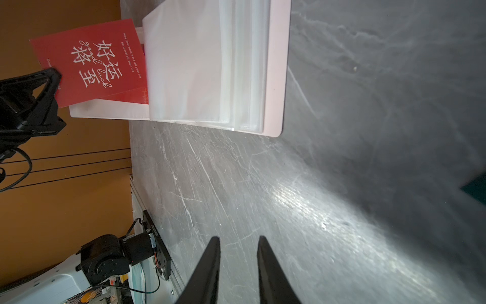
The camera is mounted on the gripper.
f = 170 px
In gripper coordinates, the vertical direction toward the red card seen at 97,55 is up.
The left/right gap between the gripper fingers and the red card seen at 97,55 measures 21.9 cm to the left.
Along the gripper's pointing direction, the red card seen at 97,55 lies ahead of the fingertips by 22.9 cm.
